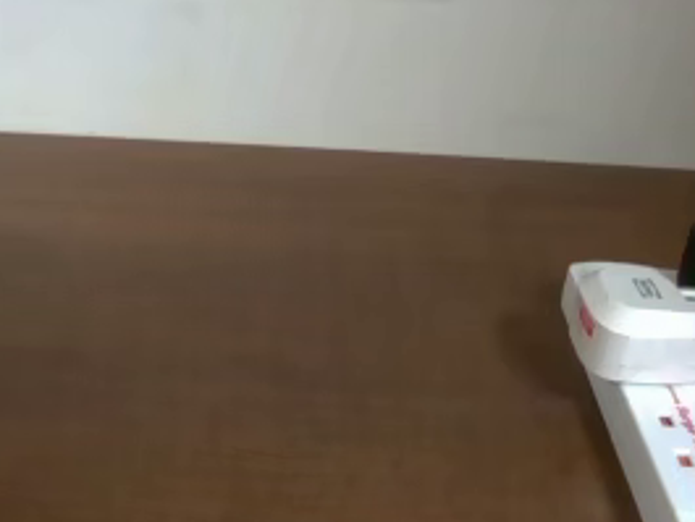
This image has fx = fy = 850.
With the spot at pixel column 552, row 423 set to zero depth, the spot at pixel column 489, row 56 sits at 21.7 cm.
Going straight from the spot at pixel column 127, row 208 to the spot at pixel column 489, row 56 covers 27.0 cm.
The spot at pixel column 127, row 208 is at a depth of 52.3 cm.
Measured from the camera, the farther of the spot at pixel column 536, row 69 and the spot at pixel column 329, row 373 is the spot at pixel column 536, row 69.
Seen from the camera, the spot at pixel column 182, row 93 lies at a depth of 60.4 cm.
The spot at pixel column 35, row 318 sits 41.5 cm from the camera.
